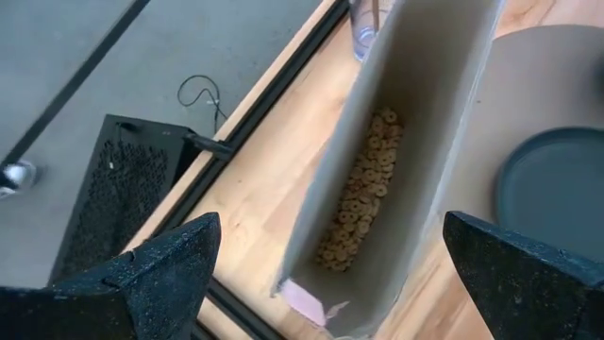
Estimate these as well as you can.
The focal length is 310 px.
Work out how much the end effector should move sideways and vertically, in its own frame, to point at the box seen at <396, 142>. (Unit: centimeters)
10 cm right / 4 cm down

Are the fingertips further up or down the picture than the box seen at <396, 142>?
down

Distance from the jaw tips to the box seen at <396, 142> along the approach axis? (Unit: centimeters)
26 cm

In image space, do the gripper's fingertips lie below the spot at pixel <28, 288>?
no

